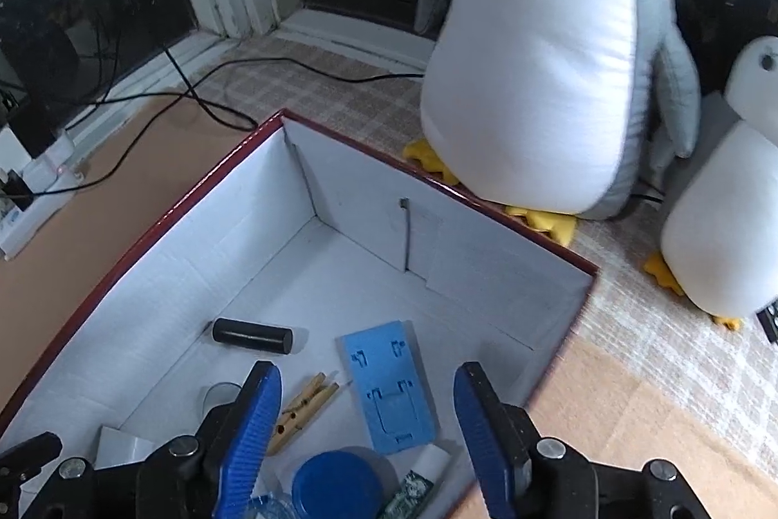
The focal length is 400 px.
what is distance of the flat blue plastic stand at (388,387) to the camera
A rough figure will do. Say it as you would aloud. twenty-two centimetres
what is distance of the round blue lid at (338,490) to the camera
A rough figure will do. Say it as you would aloud. nineteen centimetres
what is distance of the wooden clothespin at (303,410) to the camera
A rough figure will do. Say it as you would aloud. twenty-two centimetres
what is distance of the black cylinder at (252,335) to the camera
A rough figure will do. Say it as you would aloud. twenty-four centimetres
Quick check: width of the flat blue plastic stand at (388,387)? A rough figure will do. Say it as you would aloud. four centimetres
